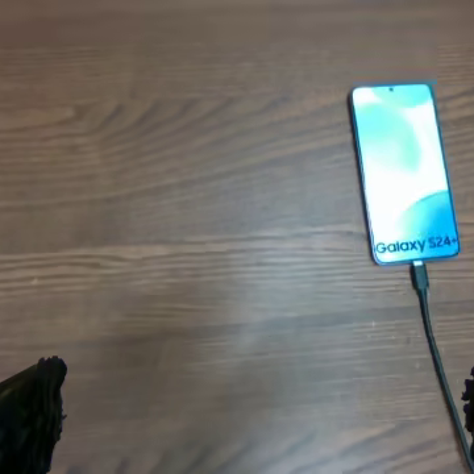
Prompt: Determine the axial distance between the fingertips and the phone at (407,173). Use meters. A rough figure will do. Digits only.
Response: 0.28

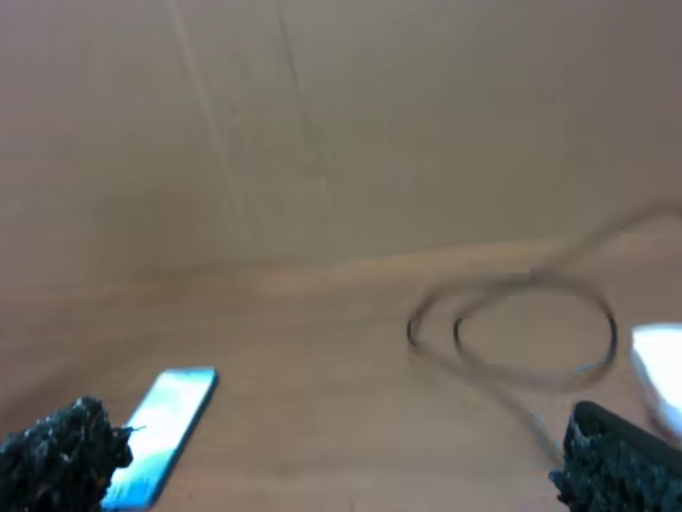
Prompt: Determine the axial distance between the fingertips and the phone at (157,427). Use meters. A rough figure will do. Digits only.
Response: 0.27

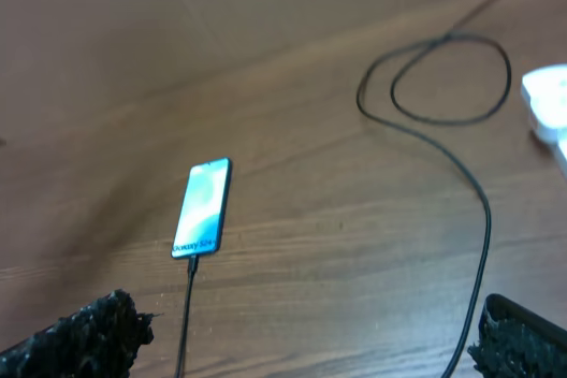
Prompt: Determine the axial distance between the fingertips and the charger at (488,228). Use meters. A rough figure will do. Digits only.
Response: 0.23

